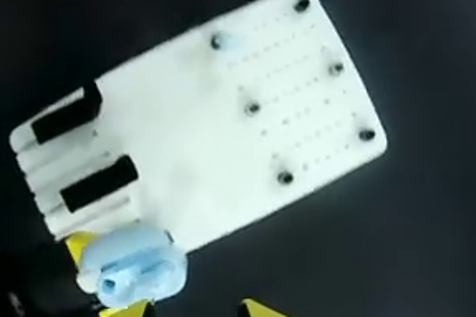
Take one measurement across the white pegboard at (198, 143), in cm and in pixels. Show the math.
Actual size ≈ 16.3 cm
Edge pixels: (152, 50), (241, 228)
Size in the image = √((241 - 152)² + (228 - 50)²) = 199 px
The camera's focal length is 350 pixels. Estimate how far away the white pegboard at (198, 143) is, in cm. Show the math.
Distance = focal length · actual size / size in the image = 350 · 16.3 / 199 = 28.7 cm
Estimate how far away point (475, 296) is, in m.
0.299
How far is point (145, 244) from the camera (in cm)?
16.5
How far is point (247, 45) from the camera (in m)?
0.272
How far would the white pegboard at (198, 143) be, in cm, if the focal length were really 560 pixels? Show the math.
Distance = focal length · actual size / size in the image = 560 · 16.3 / 199 = 45.9 cm
